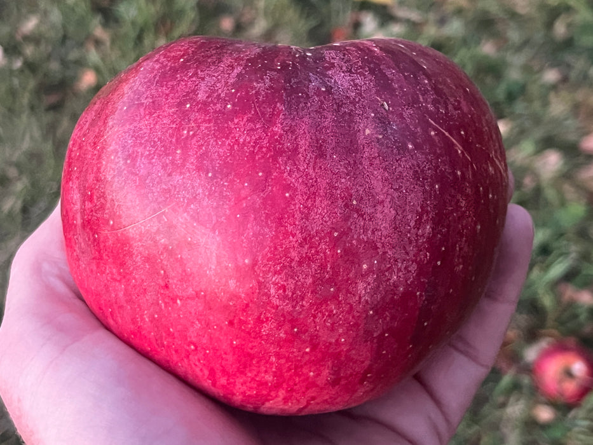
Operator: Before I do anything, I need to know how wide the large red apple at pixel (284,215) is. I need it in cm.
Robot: 10.3 centimeters.
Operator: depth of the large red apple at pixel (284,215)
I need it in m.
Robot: 0.185 meters.
